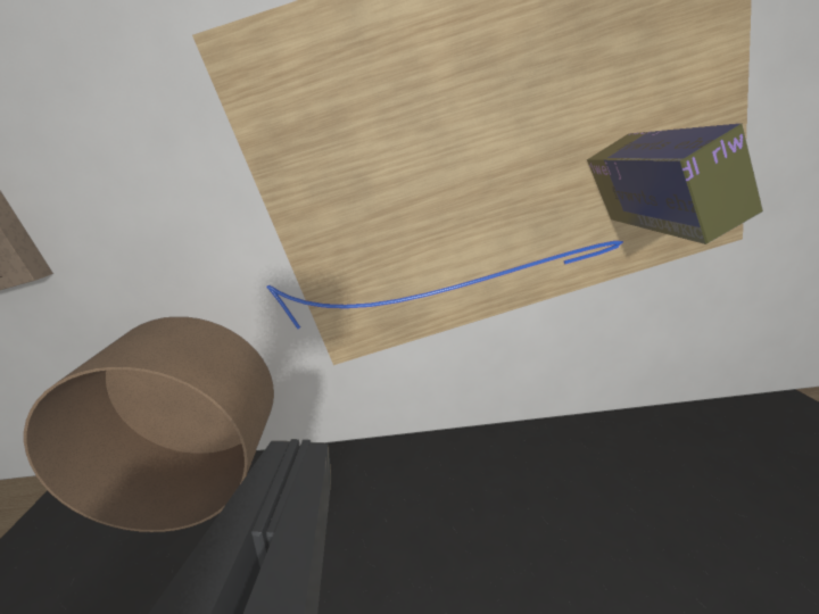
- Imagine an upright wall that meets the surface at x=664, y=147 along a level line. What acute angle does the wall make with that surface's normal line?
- 90 deg
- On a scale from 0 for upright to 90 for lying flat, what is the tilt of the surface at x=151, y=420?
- 90 deg
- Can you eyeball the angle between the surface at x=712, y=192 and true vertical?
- 90 deg
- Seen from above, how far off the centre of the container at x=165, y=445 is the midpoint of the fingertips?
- 16.8 centimetres
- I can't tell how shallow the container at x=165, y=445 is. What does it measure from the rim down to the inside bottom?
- 7.4 centimetres
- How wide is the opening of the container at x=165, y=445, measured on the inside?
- 12.6 centimetres
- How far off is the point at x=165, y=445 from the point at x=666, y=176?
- 41.2 centimetres
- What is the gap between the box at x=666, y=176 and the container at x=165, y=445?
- 28.7 centimetres
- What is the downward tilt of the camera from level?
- 68 deg
